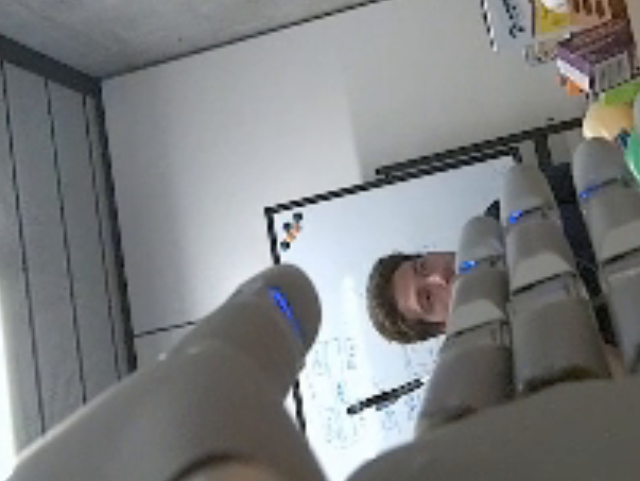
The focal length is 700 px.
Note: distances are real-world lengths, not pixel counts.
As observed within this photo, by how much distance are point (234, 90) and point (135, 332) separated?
83.3 centimetres

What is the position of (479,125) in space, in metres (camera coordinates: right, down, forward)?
(0.527, -0.345, 2.236)

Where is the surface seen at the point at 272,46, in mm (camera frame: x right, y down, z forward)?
(-149, -614, 2424)

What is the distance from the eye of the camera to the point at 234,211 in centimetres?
244.6

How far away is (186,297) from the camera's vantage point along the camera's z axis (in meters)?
2.48

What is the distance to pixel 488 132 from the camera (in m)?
2.23

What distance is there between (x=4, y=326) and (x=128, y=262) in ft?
1.87

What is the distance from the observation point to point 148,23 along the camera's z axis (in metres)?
2.26

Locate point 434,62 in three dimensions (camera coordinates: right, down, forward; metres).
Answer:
(0.388, -0.544, 2.276)

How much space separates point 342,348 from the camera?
80.70 inches

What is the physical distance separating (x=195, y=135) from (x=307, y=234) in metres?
0.65

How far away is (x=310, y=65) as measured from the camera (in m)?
2.39

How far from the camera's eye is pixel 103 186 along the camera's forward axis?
2.52 m

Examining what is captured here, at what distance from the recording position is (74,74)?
2.49 m

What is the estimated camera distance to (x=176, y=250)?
249.5cm
